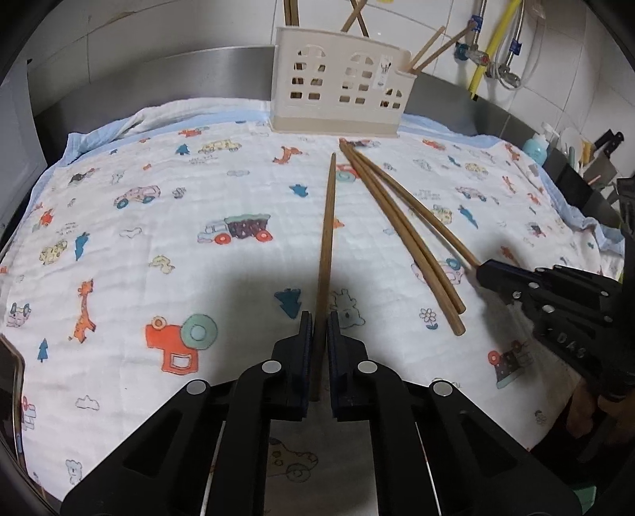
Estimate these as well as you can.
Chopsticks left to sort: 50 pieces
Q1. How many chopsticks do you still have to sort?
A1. 50 pieces

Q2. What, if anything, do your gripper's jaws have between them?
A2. A brown wooden chopstick is between the jaws.

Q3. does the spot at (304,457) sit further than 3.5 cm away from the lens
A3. yes

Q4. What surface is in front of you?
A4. It is a white cloth printed with colourful vehicles, animals and trees.

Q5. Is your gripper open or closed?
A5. It is nearly closed, with just a narrow gap between the jaws.

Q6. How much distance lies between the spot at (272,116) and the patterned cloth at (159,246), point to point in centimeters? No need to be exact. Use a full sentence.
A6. The spot at (272,116) and the patterned cloth at (159,246) sit about 23 cm from each other.

